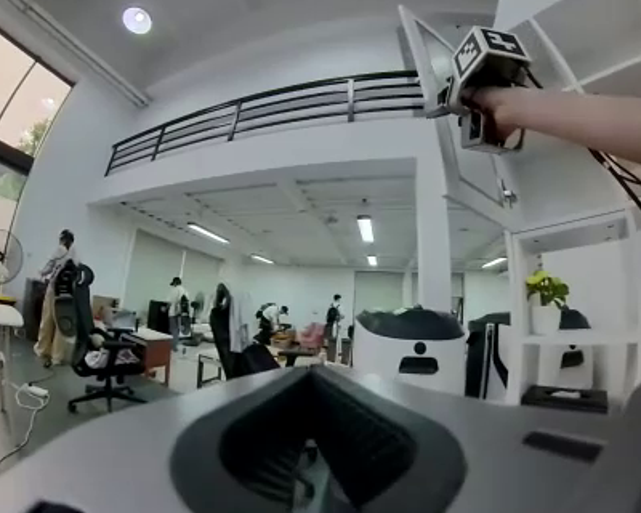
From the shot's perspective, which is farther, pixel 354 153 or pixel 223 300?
pixel 354 153

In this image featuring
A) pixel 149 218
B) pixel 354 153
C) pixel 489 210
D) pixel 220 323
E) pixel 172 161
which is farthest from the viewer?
pixel 149 218

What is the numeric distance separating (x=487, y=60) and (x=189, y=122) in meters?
4.036

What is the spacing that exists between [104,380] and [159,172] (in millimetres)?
2670

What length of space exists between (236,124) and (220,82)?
48.18 inches

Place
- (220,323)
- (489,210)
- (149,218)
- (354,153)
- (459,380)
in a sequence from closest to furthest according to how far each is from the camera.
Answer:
(489,210)
(459,380)
(220,323)
(354,153)
(149,218)

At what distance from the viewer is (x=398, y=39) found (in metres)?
2.646

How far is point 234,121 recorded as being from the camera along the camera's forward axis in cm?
283.4

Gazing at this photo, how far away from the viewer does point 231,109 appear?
2.923 m

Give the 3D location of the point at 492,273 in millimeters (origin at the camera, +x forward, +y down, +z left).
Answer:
(4977, 397, -3973)

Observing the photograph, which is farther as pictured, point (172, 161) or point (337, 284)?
point (337, 284)

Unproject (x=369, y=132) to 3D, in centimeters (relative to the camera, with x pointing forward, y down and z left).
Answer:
(212.9, -117.6, -47.3)

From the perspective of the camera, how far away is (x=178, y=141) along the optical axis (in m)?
3.076

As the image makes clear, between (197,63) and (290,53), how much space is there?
1.797m

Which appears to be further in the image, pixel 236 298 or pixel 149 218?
pixel 149 218

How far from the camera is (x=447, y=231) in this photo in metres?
1.814

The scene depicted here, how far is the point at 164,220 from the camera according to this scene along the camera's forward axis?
15.200ft

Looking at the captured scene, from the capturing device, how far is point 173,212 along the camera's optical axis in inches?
165.33

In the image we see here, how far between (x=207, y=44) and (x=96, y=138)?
2681mm

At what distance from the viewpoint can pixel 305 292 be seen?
5.455 m

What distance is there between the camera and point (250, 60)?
3144 mm

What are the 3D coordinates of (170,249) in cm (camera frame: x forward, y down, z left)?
(511.3, -16.2, 352.3)

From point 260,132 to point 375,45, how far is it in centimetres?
206.3
